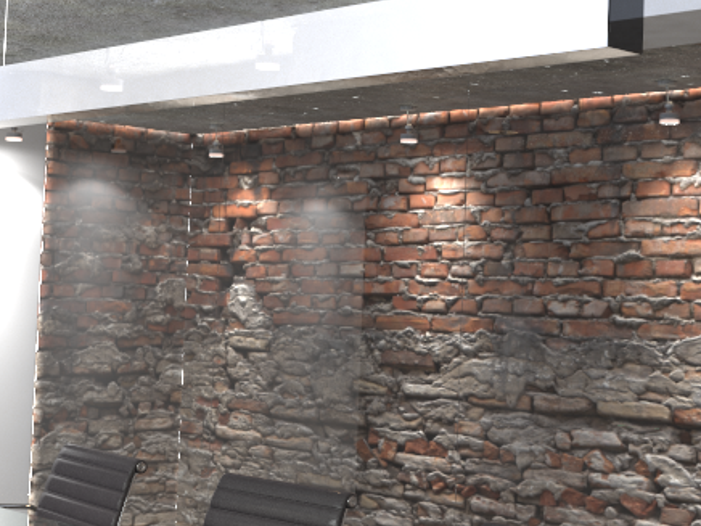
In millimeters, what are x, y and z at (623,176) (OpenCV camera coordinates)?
(897, -286, 4635)

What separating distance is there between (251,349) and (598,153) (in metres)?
1.98

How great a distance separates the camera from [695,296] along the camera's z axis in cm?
440

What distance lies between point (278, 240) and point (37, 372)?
1.98m

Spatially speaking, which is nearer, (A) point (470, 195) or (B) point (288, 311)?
(A) point (470, 195)

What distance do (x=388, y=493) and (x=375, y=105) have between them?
1.49 metres

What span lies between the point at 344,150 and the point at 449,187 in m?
0.61

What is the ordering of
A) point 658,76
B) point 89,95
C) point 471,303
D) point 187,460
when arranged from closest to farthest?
point 89,95 < point 658,76 < point 471,303 < point 187,460

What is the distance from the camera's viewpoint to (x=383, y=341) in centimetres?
547

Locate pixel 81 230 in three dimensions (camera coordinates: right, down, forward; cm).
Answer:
(-130, -16, 711)

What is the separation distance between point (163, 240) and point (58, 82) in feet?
12.5

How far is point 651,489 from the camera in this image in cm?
450

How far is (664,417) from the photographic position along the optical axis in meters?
4.47

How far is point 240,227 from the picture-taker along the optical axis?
20.2ft

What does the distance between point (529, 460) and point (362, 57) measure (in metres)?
2.97

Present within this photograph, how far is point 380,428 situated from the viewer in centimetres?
546

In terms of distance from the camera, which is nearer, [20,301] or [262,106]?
[262,106]

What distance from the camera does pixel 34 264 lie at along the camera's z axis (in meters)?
7.37

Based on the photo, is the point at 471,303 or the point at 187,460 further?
the point at 187,460

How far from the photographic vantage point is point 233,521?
11.8 ft

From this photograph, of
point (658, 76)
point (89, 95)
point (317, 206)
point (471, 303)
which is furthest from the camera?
point (317, 206)

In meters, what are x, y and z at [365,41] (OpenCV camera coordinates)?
(0.02, -0.34, 2.16)

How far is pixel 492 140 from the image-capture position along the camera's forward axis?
5085mm
